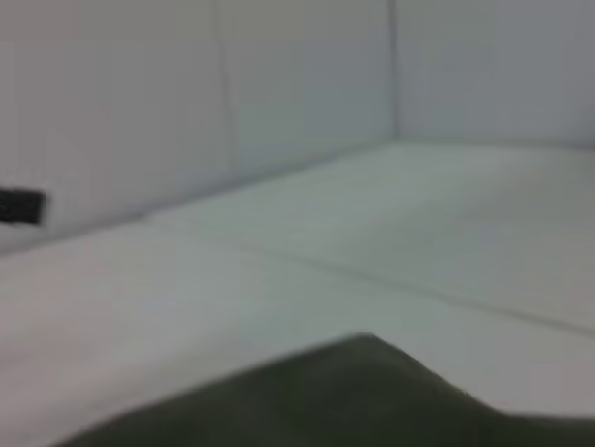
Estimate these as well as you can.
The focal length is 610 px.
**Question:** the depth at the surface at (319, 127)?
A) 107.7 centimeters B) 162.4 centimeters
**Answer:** A

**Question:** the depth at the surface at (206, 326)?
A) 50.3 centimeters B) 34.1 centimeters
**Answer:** A

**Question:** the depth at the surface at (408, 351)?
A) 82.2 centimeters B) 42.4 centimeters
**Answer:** B

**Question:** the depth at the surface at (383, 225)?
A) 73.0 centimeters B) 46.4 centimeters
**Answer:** A

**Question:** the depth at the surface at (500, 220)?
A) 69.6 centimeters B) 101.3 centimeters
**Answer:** A

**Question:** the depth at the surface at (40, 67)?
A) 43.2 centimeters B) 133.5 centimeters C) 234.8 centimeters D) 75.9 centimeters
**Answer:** D

